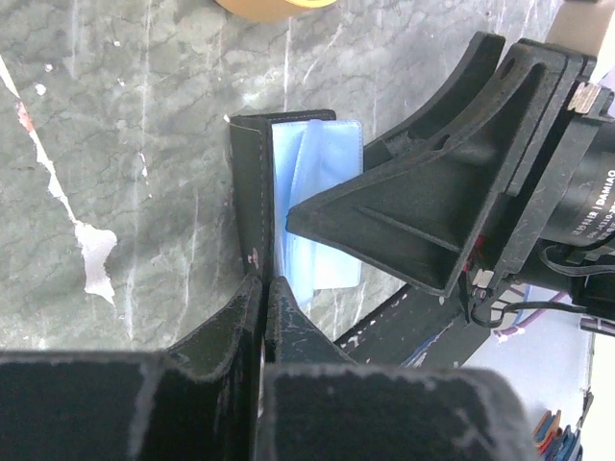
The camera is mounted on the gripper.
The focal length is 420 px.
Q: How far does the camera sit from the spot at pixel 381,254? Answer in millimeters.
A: 188
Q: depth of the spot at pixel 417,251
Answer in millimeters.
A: 186
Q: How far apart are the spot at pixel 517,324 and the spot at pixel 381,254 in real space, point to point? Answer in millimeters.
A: 370
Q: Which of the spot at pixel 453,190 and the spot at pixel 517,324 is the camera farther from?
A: spot at pixel 517,324
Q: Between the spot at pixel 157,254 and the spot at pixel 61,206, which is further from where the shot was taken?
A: spot at pixel 157,254
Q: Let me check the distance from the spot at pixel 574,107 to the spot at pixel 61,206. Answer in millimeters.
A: 193
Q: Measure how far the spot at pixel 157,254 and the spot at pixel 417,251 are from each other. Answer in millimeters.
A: 120
